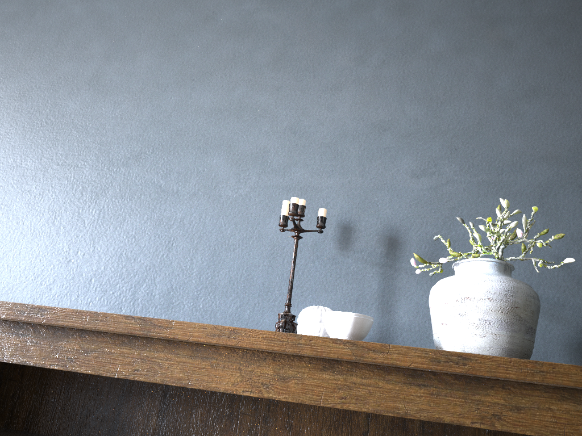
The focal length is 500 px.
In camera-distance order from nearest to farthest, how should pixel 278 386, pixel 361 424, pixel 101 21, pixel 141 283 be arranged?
1. pixel 278 386
2. pixel 361 424
3. pixel 141 283
4. pixel 101 21

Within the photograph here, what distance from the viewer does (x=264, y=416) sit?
1390mm

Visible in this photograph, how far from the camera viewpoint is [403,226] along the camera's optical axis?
1550mm

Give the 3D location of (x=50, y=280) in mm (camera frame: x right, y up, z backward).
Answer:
(-806, -182, -1689)

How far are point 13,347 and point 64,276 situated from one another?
0.54m

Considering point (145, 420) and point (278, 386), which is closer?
point (278, 386)

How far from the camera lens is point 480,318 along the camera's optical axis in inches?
42.5

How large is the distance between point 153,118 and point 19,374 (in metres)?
0.96

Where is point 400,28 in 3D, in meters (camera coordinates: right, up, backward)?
(0.39, 0.70, -1.79)

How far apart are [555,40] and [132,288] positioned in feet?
5.30

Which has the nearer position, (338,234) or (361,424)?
(361,424)

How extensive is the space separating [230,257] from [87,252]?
50cm

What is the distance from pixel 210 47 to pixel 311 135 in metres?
0.56

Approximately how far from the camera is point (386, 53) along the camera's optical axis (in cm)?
176

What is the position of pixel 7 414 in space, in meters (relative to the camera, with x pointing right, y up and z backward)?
(-0.85, -0.57, -1.51)

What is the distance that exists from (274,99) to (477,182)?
74 centimetres

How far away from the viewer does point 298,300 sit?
1.53 m

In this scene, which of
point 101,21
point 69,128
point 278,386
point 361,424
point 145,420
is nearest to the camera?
point 278,386

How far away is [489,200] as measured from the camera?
1.53m

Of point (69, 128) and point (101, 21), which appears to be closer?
point (69, 128)

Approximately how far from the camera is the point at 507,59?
5.50 ft

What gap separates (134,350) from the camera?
1.12 m

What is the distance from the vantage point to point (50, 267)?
1704 mm
